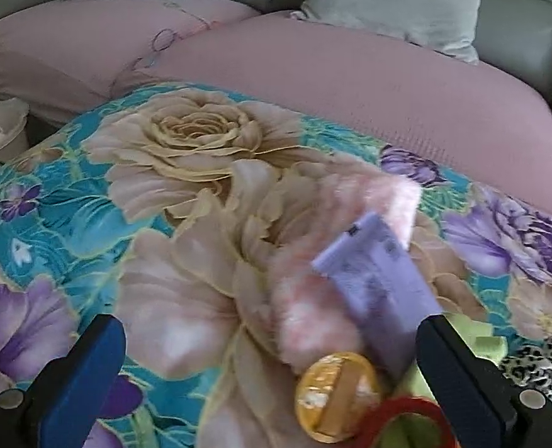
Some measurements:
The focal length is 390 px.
Q: Depth of pixel (58, 331) from the viewer? Roughly is fine.
A: Approximately 219 mm.
Q: How far does pixel (420, 64) sit from pixel (545, 289)? Roughly is fine.
A: Approximately 466 mm.
Q: Distance between pixel (442, 225) and pixel (60, 243) please
Roughly is fine.
A: Approximately 319 mm.
Q: Camera distance of pixel (60, 243)? Roughly is fine.
A: Approximately 264 mm.
Q: Would you say pixel (420, 64) or pixel (545, 289) is farther from the camera?
A: Pixel (420, 64).
Q: From this vantage point, how far off is pixel (442, 225)? Roughly is fine.
A: Approximately 323 mm.
Q: I need to know which of pixel (265, 226) and pixel (289, 114) is farther from the camera.
A: Pixel (289, 114).
